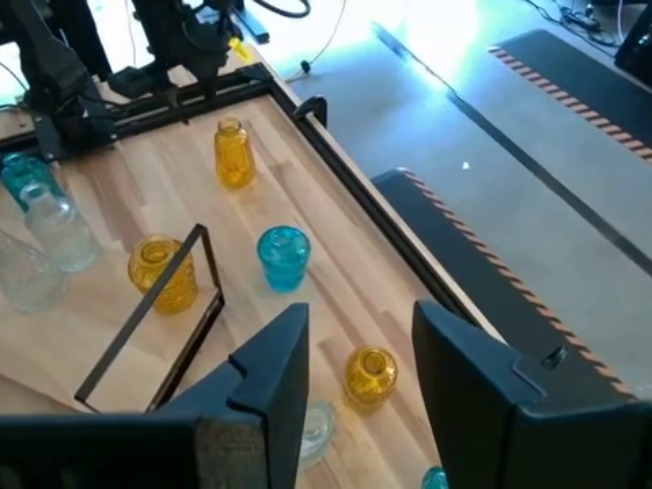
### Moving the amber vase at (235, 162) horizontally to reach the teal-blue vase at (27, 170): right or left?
Left.

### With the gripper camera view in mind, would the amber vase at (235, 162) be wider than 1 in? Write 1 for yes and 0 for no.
1

